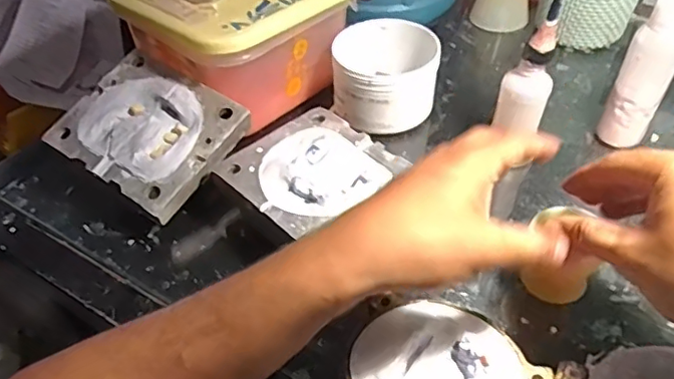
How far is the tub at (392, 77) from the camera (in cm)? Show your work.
Opposite edges: (386, 18), (386, 136)
Actual size ~ 10.5 cm
Size in pixels = 136 - 18 = 118 px
Focal length ~ 580 px
Depth = focal length * actual size / size in pixels = 580 * 10.5 / 118 = 51.6 cm
